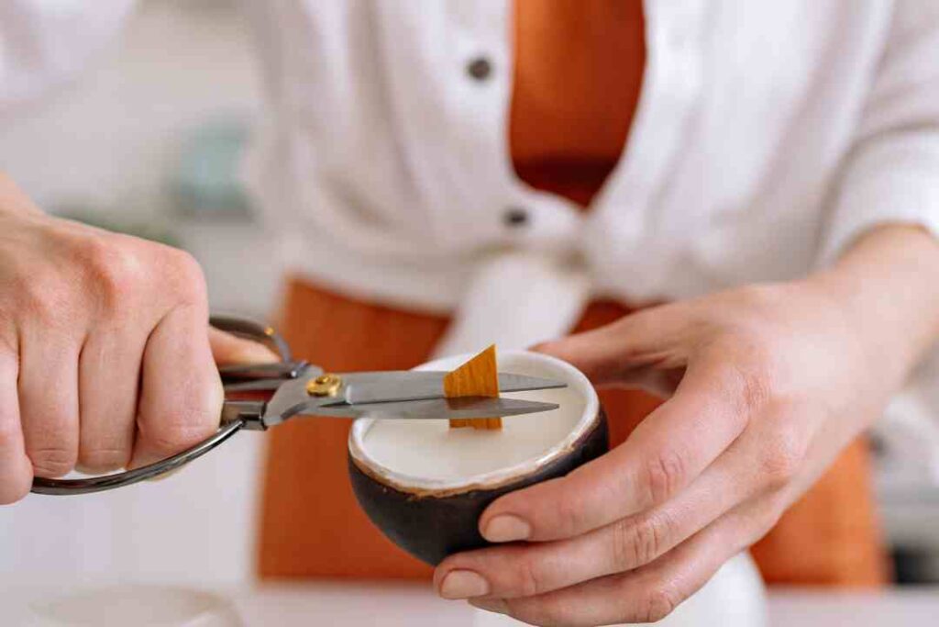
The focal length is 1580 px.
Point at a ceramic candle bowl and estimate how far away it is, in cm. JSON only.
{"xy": [470, 461], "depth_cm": 50.3}
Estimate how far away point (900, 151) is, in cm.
68.8
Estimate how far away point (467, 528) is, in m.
0.483
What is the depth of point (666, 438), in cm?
48.8
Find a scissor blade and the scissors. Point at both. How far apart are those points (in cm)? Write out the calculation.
Scissor blade: at (440, 408), depth: about 50.8 cm
Scissors: at (316, 398), depth: about 52.6 cm
Offset across the image: about 4.2 cm
Depth offset = 52.6 - 50.8 = 1.8 cm
Straight-line distance = sqrt(offset across the image^2 + depth offset^2) = sqrt(4.2^2 + 1.8^2) = 4.6 cm
